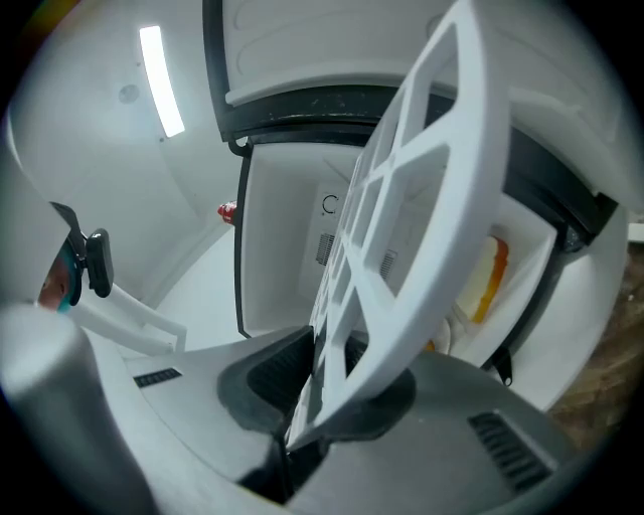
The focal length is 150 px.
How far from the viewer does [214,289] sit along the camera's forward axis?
0.96m

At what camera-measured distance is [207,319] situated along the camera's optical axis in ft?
2.66

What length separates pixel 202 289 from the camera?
96.9 cm

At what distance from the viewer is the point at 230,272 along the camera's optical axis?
1054 millimetres

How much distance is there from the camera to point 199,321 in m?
0.80

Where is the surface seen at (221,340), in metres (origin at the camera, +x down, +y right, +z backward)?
(0.494, -0.591, -0.722)

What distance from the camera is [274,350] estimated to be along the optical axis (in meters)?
0.07

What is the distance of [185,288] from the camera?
3.231 ft

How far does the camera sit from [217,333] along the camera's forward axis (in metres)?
0.75

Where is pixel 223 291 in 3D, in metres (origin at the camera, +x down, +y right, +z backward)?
(0.249, -0.700, -0.946)
